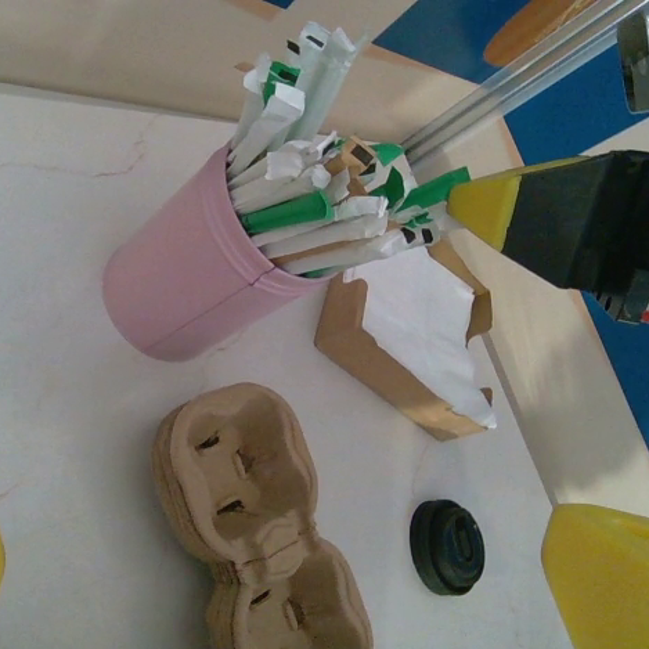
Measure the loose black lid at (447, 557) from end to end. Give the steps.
True size ~ 8.7 cm
Edge pixels: (447, 500), (447, 595)
Size in the image = 595 - 500 = 95 px
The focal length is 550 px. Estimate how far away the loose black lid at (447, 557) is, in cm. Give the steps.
Distance from the camera = focal length * true size / size in the image = 550 * 8.7 / 95 = 50.4 cm
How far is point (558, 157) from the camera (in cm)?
69.6
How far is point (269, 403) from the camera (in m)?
0.38
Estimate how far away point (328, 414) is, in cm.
51.2
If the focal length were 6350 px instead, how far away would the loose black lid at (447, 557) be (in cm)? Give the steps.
Distance from the camera = focal length * true size / size in the image = 6350 * 8.7 / 95 = 581.5 cm
